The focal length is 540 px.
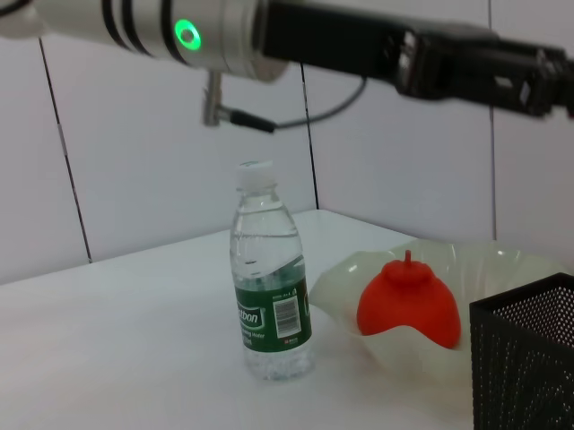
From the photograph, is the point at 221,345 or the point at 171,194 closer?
the point at 221,345

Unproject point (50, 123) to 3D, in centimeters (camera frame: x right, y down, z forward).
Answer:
(-34.1, -13.2, 77.3)

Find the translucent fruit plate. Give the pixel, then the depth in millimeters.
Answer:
[484,268], 533 millimeters

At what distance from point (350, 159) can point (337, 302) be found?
1.352 ft

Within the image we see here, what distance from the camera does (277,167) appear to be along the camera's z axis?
94.0cm

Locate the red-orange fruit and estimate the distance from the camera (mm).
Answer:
(405, 302), 451 mm

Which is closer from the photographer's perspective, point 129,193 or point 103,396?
point 103,396

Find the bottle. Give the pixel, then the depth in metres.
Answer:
(270, 287), 0.420 metres

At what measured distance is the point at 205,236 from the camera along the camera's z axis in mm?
899

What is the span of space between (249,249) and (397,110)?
0.415 m

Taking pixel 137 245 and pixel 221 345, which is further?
pixel 137 245

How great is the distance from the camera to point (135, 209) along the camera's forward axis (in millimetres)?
848

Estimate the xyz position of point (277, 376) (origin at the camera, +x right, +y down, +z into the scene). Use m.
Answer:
(-0.012, 0.131, 0.444)

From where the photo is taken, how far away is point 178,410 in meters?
0.422

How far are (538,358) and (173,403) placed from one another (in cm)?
28.5

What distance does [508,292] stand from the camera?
0.304 metres

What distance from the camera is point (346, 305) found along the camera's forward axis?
0.509m

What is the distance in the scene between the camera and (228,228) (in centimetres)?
92.5

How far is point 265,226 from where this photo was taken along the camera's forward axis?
42.0 centimetres

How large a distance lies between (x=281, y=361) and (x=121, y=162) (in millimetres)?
502

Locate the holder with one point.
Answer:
(525, 354)
